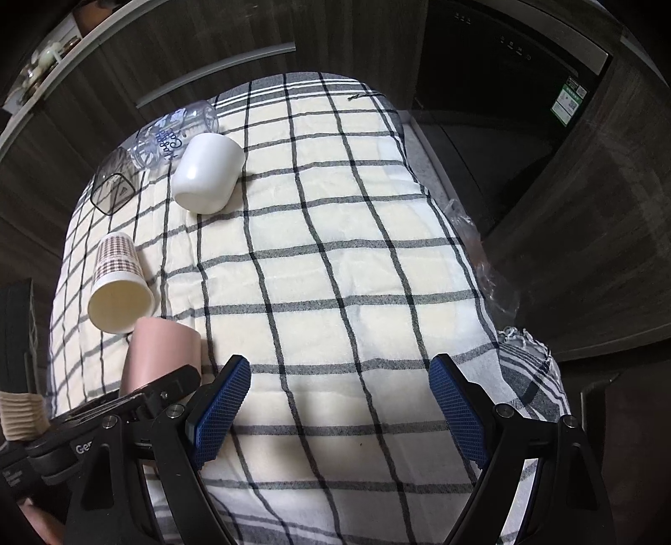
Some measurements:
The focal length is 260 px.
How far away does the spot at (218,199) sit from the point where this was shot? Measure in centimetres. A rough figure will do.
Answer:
21
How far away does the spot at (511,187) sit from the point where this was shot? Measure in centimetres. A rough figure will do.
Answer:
43
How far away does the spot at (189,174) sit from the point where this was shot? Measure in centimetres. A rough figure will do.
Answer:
19
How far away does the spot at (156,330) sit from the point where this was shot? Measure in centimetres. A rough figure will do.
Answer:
15
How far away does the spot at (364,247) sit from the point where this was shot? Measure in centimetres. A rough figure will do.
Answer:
22
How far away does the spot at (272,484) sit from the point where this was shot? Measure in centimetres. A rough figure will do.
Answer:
16
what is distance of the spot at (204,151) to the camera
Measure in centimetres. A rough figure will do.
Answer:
19
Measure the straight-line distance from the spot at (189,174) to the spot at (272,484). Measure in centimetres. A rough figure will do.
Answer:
27
